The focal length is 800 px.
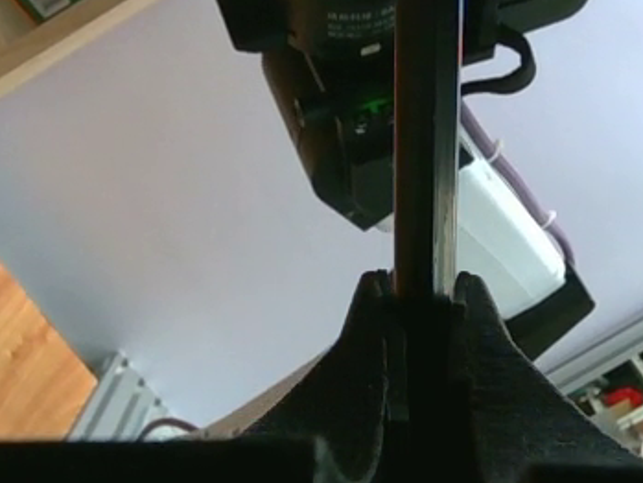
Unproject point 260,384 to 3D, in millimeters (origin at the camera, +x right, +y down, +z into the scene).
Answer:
(-66, 163, 950)

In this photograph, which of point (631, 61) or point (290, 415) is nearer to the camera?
point (290, 415)

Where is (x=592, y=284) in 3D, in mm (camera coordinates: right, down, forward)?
(309, 50, 879)

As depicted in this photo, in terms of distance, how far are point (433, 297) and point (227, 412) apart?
2.870 feet

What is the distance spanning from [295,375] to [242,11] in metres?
0.713

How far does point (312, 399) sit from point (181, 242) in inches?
32.01

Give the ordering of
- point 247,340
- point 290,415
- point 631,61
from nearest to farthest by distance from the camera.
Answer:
point 290,415 < point 631,61 < point 247,340

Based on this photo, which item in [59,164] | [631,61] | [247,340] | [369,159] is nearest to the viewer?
[369,159]

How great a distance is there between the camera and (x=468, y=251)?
418mm

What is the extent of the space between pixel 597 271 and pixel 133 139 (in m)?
0.523

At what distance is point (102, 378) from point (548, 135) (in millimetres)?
537

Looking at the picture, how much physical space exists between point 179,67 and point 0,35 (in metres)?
0.266

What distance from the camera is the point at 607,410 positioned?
14.477 ft

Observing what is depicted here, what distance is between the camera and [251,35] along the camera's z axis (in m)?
0.271

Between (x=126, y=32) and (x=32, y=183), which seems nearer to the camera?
(x=126, y=32)

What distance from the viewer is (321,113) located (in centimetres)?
28.9

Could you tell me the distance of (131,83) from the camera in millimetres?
822

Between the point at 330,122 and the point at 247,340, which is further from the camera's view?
the point at 247,340

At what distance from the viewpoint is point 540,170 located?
837 millimetres

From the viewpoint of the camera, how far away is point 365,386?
91 millimetres

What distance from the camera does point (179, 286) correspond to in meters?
0.909

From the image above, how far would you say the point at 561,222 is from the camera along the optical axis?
85.6 centimetres

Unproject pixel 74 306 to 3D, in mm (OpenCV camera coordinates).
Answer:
(-264, 69, 921)
